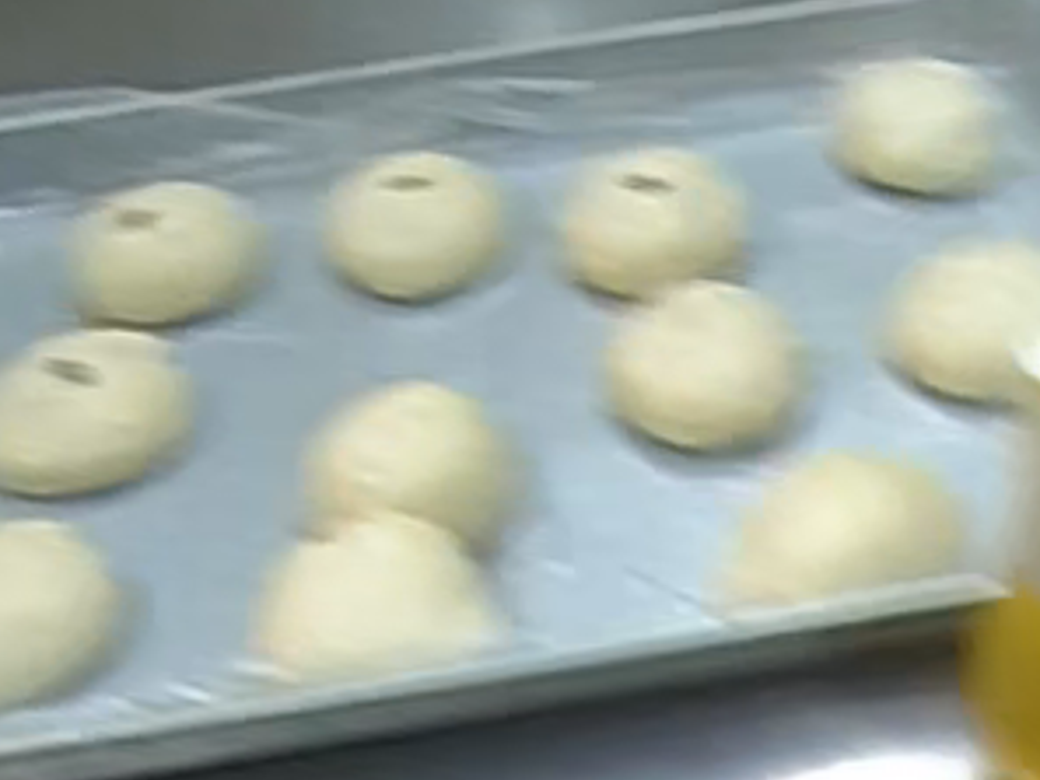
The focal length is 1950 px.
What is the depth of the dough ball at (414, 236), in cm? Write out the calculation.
Endpoints: (323, 227), (505, 227)
Physical size ~ 9.1 cm
Apparent size = 505 - 323 = 182 px
Distance = focal length * physical size / apparent size = 1950 * 9.1 / 182 = 97.5 cm
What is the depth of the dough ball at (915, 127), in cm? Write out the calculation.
Endpoints: (832, 127), (1000, 127)
Physical size ~ 8.6 cm
Apparent size = 1000 - 832 = 168 px
Distance = focal length * physical size / apparent size = 1950 * 8.6 / 168 = 99.8 cm
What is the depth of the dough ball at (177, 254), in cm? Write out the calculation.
Endpoints: (68, 254), (262, 254)
Physical size ~ 9.7 cm
Apparent size = 262 - 68 = 194 px
Distance = focal length * physical size / apparent size = 1950 * 9.7 / 194 = 97.5 cm
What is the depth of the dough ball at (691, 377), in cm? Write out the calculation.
Endpoints: (603, 367), (803, 368)
Physical size ~ 8.8 cm
Apparent size = sqrt((803 - 603)**2 + (368 - 367)**2) = 200 px
Distance = focal length * physical size / apparent size = 1950 * 8.8 / 200 = 85.8 cm
